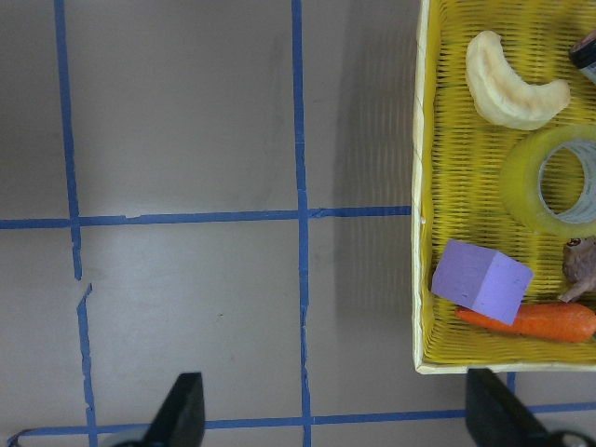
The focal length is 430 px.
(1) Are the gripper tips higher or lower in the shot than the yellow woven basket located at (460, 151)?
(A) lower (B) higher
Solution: (A)
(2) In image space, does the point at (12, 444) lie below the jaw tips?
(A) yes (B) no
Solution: (A)
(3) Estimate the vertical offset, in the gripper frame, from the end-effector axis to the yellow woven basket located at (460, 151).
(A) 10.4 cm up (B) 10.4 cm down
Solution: (A)
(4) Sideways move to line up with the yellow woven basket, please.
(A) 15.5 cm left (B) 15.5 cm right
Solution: (B)
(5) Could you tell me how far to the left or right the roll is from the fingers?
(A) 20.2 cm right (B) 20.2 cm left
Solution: (A)
